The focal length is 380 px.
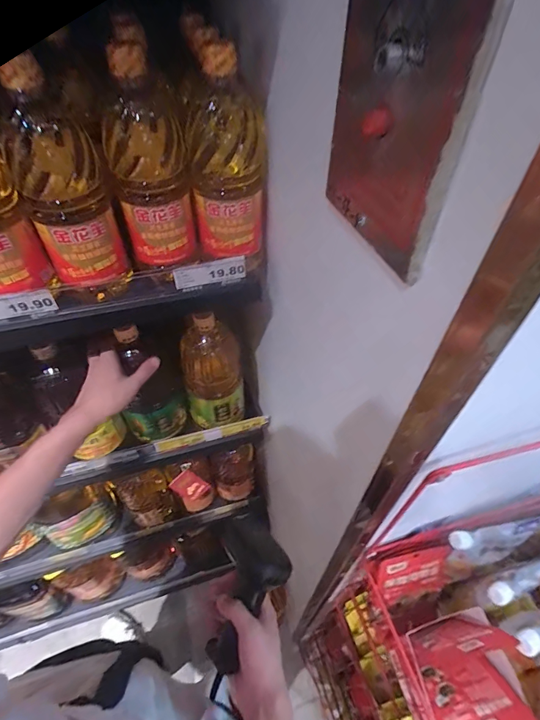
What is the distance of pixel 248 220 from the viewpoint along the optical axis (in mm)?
462

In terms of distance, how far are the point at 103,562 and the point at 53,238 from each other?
0.999 meters

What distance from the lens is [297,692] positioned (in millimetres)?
1157

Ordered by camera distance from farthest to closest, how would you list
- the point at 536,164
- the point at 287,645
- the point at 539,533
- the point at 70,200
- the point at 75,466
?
the point at 287,645 → the point at 75,466 → the point at 539,533 → the point at 70,200 → the point at 536,164

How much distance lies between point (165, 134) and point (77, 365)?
1.186ft

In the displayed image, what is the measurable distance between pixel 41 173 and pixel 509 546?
68.5 centimetres

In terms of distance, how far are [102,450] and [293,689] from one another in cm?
104.6

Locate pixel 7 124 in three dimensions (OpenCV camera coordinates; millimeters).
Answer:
(-227, -203, 328)

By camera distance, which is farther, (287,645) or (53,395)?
(287,645)

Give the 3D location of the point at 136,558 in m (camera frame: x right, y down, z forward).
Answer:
(-0.376, 0.561, 1.072)

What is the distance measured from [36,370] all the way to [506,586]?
67.3cm

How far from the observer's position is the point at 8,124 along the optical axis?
32.6 cm

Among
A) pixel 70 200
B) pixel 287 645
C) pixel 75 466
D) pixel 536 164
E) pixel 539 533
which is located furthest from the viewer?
pixel 287 645

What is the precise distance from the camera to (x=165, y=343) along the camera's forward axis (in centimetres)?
61.4

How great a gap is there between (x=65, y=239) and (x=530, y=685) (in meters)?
0.747

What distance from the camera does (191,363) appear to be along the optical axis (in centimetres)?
62.9

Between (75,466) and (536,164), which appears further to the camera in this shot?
(75,466)

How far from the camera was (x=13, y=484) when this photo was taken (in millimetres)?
436

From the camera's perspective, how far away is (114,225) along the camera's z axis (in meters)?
0.427

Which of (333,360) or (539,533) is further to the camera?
(333,360)

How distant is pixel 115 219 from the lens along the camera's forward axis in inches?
16.64

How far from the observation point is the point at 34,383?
57.7 cm

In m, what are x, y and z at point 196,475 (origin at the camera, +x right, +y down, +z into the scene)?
(-0.176, 0.275, 0.907)
